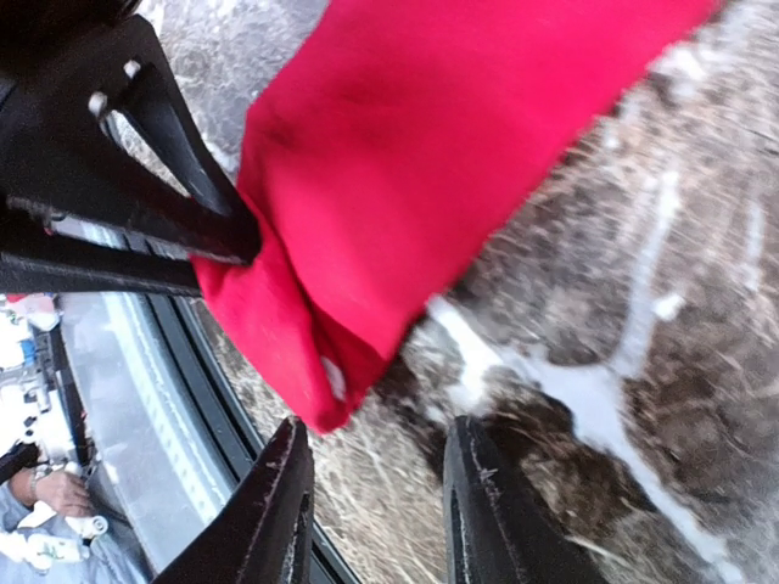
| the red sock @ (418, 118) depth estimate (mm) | 81 |
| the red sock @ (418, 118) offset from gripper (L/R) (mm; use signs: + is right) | 7 |
